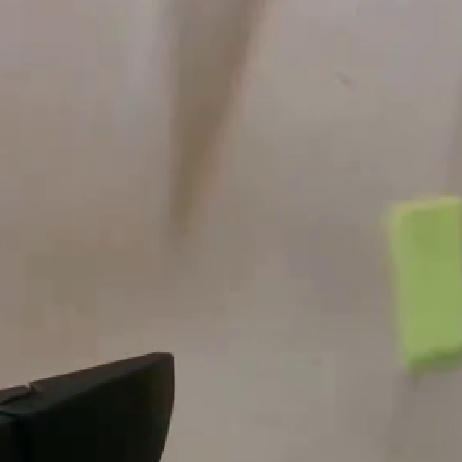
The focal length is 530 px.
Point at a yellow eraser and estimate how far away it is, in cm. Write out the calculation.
Location: (430, 230)
Endpoints: (426, 200), (443, 361)
Span in pixels = √((443 - 426)² + (361 - 200)²) = 162 px
True span ≈ 5.3 cm
Depth = focal length · true span / span in pixels = 530 · 5.3 / 162 = 17.3 cm
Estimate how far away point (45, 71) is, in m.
0.133
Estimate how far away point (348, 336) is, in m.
0.167
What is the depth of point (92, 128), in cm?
13.8
